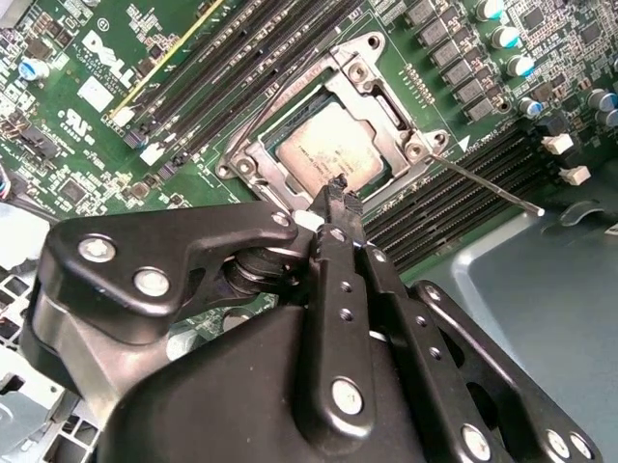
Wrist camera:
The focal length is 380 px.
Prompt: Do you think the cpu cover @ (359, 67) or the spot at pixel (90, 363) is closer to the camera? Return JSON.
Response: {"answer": "spot at pixel (90, 363)"}

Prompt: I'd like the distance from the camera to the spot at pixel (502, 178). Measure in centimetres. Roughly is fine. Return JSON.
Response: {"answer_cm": 19}

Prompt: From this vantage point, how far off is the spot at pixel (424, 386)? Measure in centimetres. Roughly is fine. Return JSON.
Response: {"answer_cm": 8}

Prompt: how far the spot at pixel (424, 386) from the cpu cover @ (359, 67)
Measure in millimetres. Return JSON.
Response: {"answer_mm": 137}

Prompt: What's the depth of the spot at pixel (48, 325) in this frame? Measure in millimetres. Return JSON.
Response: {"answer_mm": 73}

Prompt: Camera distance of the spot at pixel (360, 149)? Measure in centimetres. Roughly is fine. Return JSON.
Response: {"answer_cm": 18}

